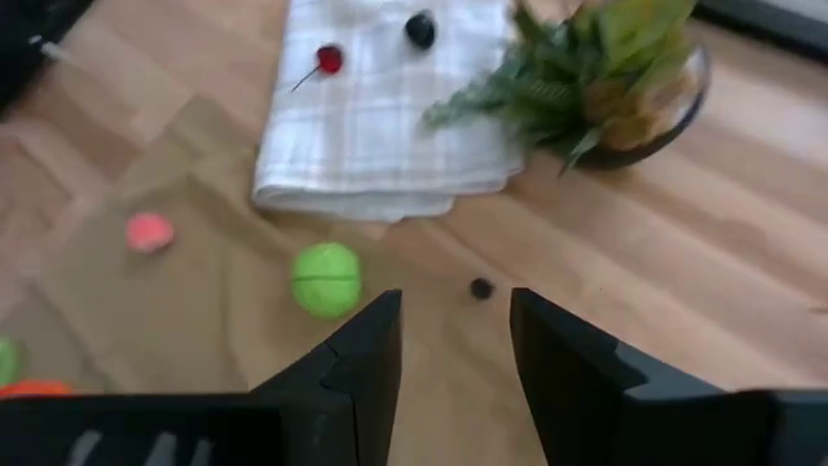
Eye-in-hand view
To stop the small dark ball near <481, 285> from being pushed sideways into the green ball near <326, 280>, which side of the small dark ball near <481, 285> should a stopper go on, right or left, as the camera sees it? left
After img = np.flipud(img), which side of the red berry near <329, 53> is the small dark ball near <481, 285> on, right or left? right
